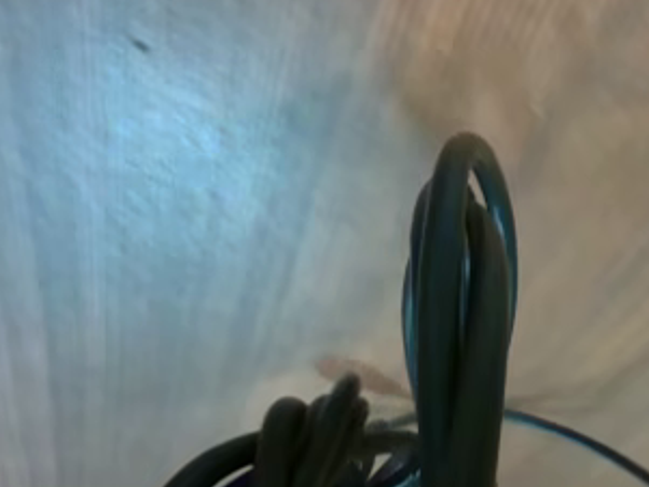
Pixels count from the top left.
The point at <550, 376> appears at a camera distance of 29.6 centimeters.
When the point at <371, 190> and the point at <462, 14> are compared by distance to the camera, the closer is the point at <462, 14>.
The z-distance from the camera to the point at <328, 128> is 19.2 centimeters.
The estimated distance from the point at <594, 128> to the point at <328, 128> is 7.3 centimeters.
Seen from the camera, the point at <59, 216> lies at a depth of 22.0 centimeters.
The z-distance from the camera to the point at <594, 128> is 18.8 centimeters.
